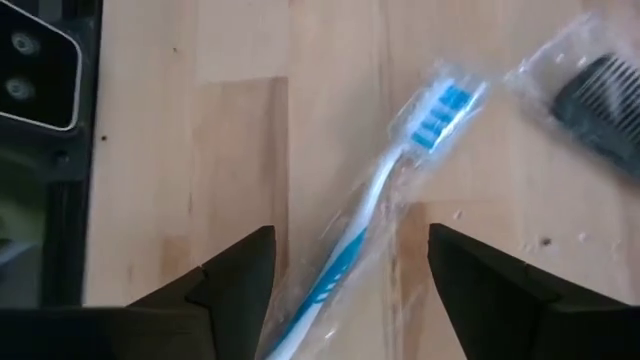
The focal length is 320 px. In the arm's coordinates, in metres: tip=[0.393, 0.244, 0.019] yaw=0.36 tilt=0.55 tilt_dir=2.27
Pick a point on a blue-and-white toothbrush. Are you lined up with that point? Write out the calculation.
Blue-and-white toothbrush: at (346, 248)
Going straight down, the gripper lands at: (362, 234)
Error right in the image ≈ -0.006 m
Error up in the image ≈ -0.005 m
Image right, in the arm's axes = (cos(yaw), sin(yaw)) = (cos(0.36), sin(0.36)) = (0.936, 0.352)
Image up, in the arm's axes = (-sin(yaw), cos(yaw)) = (-0.352, 0.936)
Move = error right · image right + error up · image up = -0.006 · (0.936, 0.352) + (-0.005) · (-0.352, 0.936) = (-0.004, -0.007) m
Goal = tip + move = (0.393, 0.244) + (-0.004, -0.007) = (0.389, 0.237) m
Distance to move = √((-0.004)² + (-0.007)²) = 0.008 m
Lined up (within 0.02 m)? 0.008 < 0.02, so yes
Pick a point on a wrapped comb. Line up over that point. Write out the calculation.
Wrapped comb: at (600, 105)
Going straight down, the gripper lands at: (362, 234)
Error right in the image ≈ 0.089 m
Error up in the image ≈ 0.048 m
Image right, in the arm's axes = (cos(yaw), sin(yaw)) = (cos(0.36), sin(0.36)) = (0.936, 0.352)
Image up, in the arm's axes = (-sin(yaw), cos(yaw)) = (-0.352, 0.936)
Move = error right · image right + error up · image up = 0.089 · (0.936, 0.352) + 0.048 · (-0.352, 0.936) = (0.066, 0.076) m
Goal = tip + move = (0.393, 0.244) + (0.066, 0.076) = (0.459, 0.320) m
Distance to move = √(0.066² + 0.076²) = 0.101 m
Lined up to begin with (within 0.02 m)? 0.101 ≥ 0.02, so no
